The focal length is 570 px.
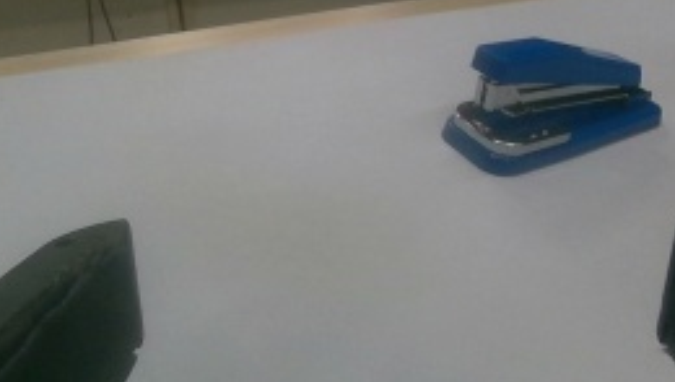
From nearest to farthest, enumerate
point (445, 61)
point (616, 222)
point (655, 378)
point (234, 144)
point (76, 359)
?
point (76, 359), point (655, 378), point (616, 222), point (234, 144), point (445, 61)

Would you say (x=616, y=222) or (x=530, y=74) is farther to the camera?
(x=530, y=74)

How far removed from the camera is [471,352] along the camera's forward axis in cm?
20.1

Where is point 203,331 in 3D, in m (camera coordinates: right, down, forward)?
(-0.049, 0.052, 0.208)

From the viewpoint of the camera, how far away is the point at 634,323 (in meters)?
0.21

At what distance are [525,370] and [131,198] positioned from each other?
19.3cm

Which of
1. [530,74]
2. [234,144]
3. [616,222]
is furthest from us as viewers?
[234,144]

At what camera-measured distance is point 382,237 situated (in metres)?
0.25

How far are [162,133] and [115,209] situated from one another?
70 mm

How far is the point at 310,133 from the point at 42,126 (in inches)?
6.13

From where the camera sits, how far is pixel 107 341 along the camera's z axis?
7.7 cm

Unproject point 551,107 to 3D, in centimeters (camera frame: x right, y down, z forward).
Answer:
(11.7, -4.5, 30.6)

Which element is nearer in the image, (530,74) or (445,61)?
(530,74)

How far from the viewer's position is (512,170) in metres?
0.29

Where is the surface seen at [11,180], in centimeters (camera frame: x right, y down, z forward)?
(-16.4, -0.5, 28.4)

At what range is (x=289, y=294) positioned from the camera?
0.735 ft

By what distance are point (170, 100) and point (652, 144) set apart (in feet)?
0.96

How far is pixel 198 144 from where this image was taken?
12.44 inches

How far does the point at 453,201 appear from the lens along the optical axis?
27.6cm

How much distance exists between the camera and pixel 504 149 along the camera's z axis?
0.29m

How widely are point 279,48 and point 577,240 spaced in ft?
0.86

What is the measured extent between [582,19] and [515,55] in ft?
0.85

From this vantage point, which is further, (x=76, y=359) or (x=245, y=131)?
(x=245, y=131)
